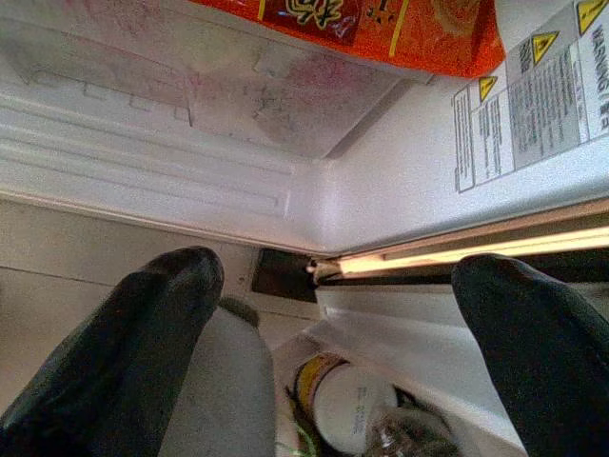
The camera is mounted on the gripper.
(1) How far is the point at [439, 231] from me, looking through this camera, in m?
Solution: 0.217 m
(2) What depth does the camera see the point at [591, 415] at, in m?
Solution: 0.061 m
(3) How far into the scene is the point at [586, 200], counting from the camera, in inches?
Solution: 5.1 in
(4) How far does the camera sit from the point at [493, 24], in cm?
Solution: 17.0 cm
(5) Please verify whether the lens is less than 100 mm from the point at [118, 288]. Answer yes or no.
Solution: Yes
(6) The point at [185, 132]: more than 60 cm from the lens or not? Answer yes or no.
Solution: No
